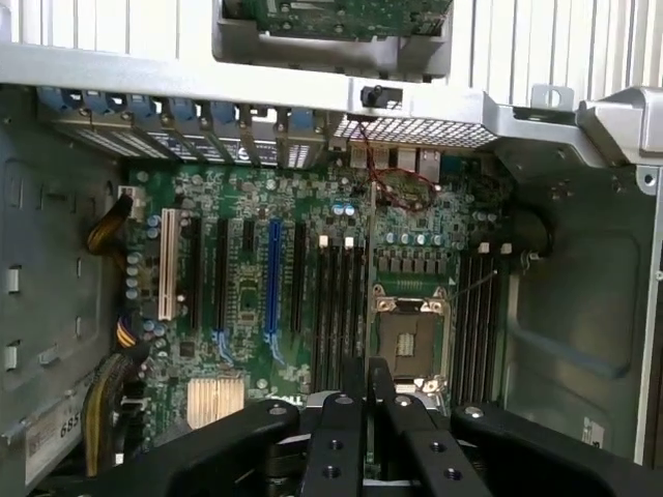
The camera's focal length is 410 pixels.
Q: Which has the lower depth value, the spot at (95, 304) or the spot at (572, 449)?
A: the spot at (572, 449)
Q: what is distance between the spot at (259, 17) and the spot at (253, 141)
Use metres.
A: roughly 0.126 m
Q: Tell me the distance from the camera to the spot at (253, 141). Use metres.
A: roughly 0.246 m
Q: Let me know the depth of the spot at (259, 17). Use metres.
A: roughly 0.305 m
Q: Of the spot at (107, 132) and the spot at (90, 310), which is a longer way from the camera?
A: the spot at (90, 310)
